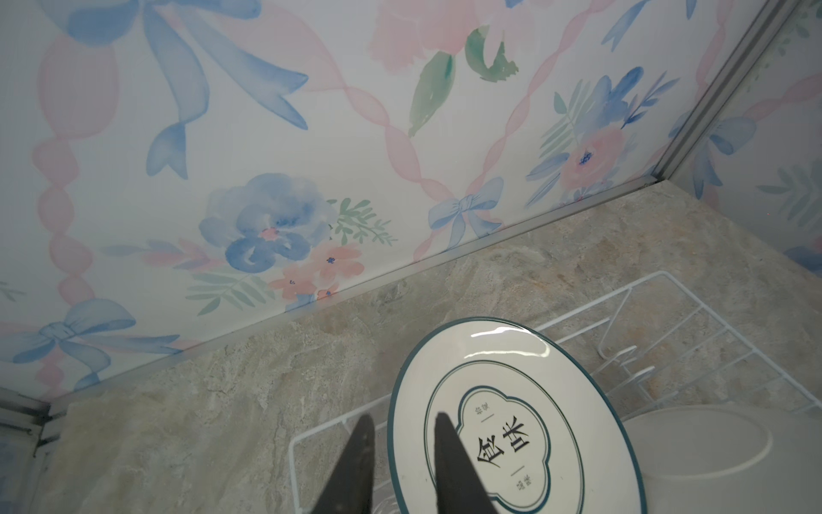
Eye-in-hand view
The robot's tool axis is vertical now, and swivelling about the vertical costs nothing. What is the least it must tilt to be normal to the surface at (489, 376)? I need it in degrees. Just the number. 13
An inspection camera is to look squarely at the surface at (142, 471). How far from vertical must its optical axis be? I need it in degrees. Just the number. 0
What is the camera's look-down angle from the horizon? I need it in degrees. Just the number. 49
